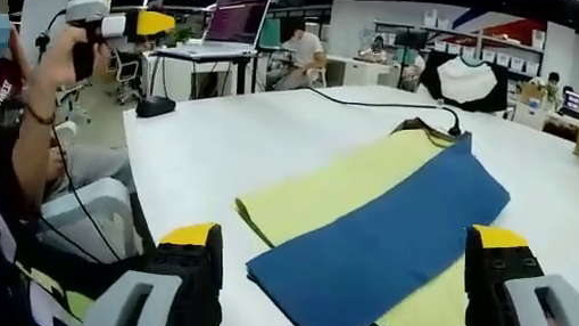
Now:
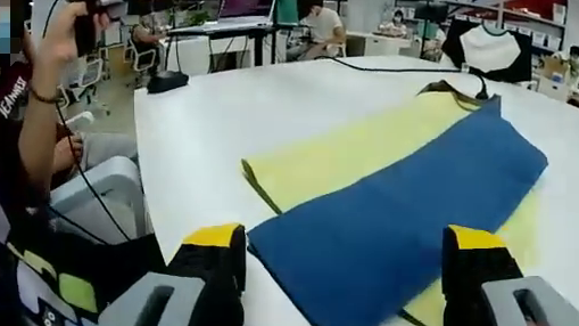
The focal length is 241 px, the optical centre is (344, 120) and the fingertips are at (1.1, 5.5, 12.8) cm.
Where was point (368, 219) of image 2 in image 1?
[348, 251]
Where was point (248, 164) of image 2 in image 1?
[242, 203]
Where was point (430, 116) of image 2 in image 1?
[404, 154]
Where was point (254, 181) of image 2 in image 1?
[247, 218]
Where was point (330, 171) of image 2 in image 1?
[315, 208]
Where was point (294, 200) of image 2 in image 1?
[284, 235]
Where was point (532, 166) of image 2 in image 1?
[495, 203]
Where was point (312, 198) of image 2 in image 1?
[300, 234]
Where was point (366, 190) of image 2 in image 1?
[347, 227]
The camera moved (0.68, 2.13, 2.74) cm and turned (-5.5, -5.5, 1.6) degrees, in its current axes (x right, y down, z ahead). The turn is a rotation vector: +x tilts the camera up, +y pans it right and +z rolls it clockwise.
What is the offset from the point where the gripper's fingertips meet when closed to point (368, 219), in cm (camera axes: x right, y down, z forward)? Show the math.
In image 1: (348, 251)
Lens distortion: too large to triangulate
Depth by eye ≈ 14.8 cm
Right of the camera ≈ 1.6 cm
Down from the camera ≈ 6.5 cm
Offset = (right, down, depth) − fingertips = (1.6, 6.5, 14.8) − (1.1, 5.5, 12.8) = (0.5, 1.0, 2.0) cm
Between the fingers? no
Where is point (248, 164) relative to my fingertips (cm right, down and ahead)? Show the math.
In image 1: (242, 203)
Lens distortion: too large to triangulate
Depth by eye ≈ 18.0 cm
Right of the camera ≈ -7.7 cm
Down from the camera ≈ 3.6 cm
Offset = (right, down, depth) − fingertips = (-7.7, 3.6, 18.0) − (1.1, 5.5, 12.8) = (-8.8, -1.9, 5.2) cm
Between the fingers? no
